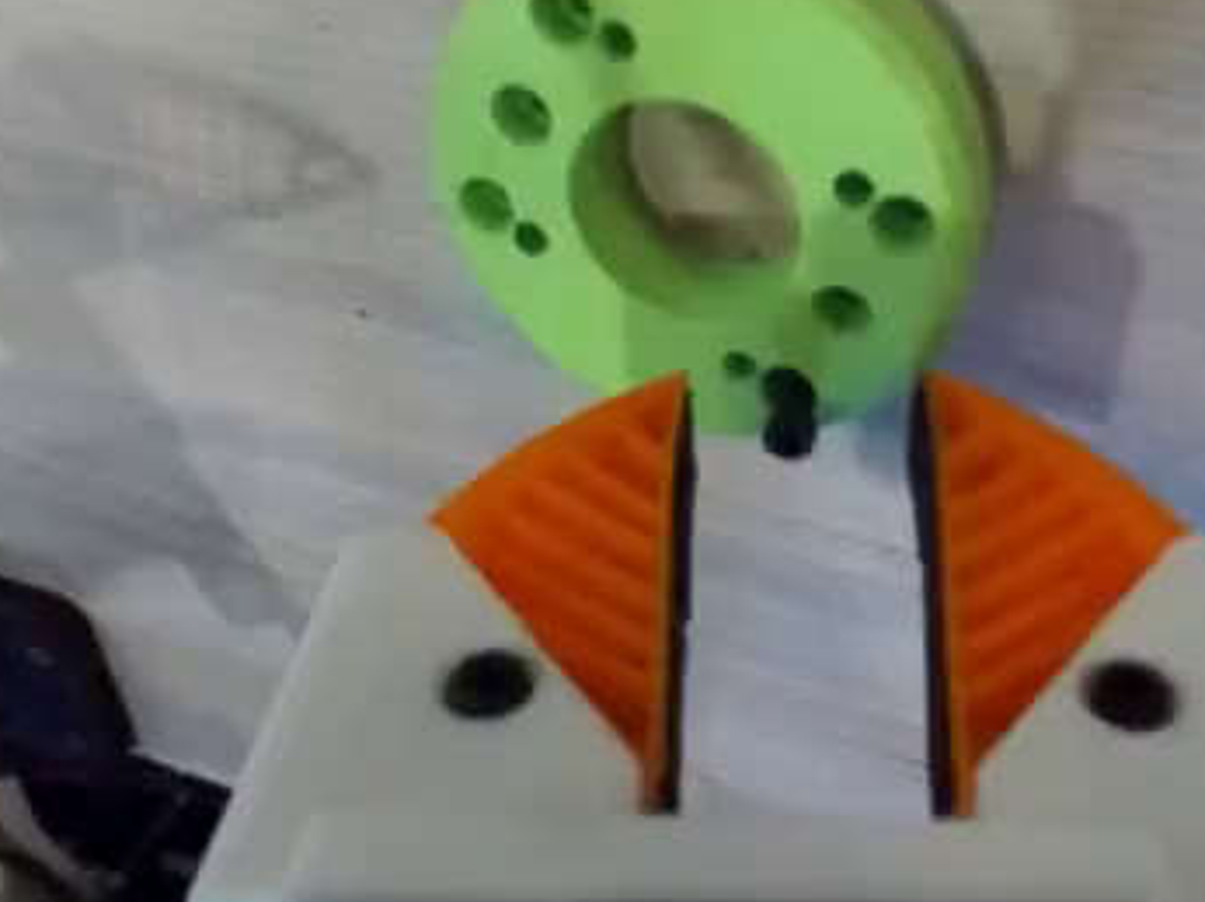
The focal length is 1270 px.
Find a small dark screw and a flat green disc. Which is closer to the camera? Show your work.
Small dark screw: pixel (785, 409), depth ≈ 20.3 cm
Flat green disc: pixel (684, 40), depth ≈ 18.0 cm
Compare the depths: 18.0 < 20.3
Closer: flat green disc
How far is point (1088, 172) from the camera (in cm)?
19.5
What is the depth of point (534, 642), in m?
0.15
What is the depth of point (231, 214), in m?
0.26
